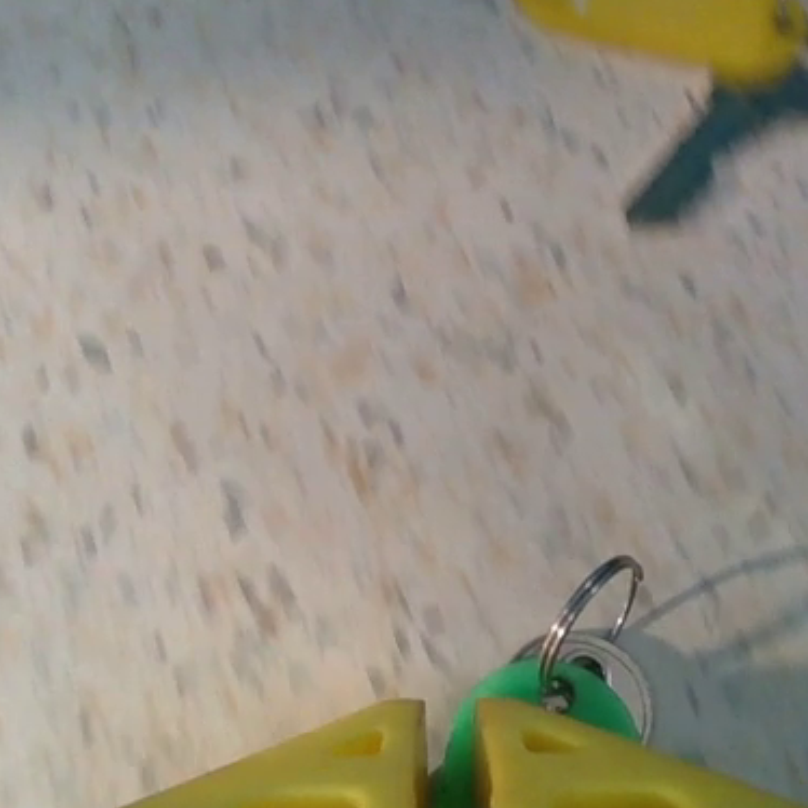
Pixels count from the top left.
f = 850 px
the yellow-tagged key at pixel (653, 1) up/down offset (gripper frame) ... up by 2.9 inches
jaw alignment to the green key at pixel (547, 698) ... right by 0.4 inches and up by 0.1 inches
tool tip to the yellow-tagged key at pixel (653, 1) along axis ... 3.4 inches
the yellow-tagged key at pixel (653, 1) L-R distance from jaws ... right by 1.3 inches
